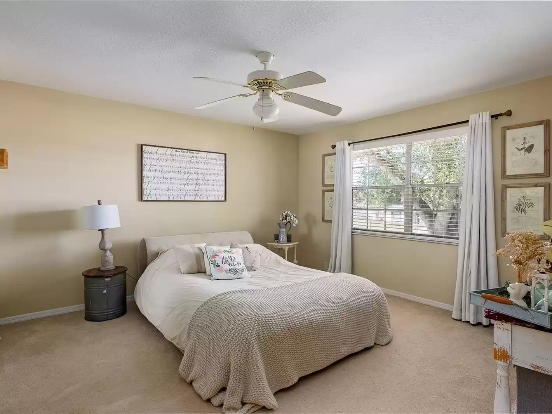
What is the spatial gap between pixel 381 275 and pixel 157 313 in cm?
299

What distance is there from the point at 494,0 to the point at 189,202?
3803 mm

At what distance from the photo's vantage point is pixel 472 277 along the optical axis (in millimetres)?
3399

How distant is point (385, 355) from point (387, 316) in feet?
1.27

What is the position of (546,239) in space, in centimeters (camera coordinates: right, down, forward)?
(255, 30, 302)

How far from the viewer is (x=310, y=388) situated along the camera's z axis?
7.26 feet

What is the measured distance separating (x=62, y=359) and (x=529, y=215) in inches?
172

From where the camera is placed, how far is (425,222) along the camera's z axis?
4.06m

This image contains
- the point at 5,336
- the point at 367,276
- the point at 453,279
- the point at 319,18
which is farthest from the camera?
the point at 367,276

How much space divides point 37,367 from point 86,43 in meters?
2.50

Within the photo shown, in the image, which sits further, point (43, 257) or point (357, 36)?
point (43, 257)

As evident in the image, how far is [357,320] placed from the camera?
2677 mm

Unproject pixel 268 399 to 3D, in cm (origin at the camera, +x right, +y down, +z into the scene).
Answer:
(-4, 117, 198)

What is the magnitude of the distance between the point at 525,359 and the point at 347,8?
2032 mm

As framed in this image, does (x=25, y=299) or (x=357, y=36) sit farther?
(x=25, y=299)

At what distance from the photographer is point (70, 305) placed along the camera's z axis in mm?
3720

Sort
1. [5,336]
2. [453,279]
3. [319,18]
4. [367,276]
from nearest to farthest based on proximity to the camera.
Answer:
[319,18] < [5,336] < [453,279] < [367,276]

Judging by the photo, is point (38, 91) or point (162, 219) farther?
point (162, 219)

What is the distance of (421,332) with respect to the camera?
3.15m

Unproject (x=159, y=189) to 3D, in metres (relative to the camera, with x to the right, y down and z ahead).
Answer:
(-1.53, -0.23, 4.25)

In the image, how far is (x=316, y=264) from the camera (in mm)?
5414

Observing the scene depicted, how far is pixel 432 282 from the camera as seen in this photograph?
3.95 metres

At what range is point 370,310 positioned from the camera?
2.80 meters
